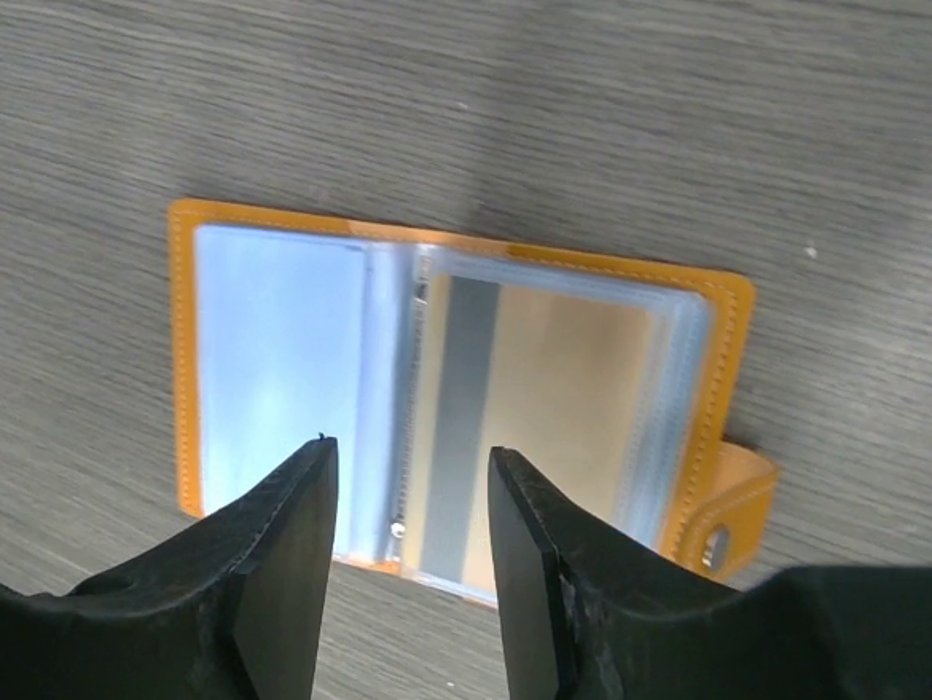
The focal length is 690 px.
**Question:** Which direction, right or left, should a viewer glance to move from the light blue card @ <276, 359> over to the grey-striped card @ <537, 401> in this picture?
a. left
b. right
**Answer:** b

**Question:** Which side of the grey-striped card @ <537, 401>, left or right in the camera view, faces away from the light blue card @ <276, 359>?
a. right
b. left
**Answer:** a

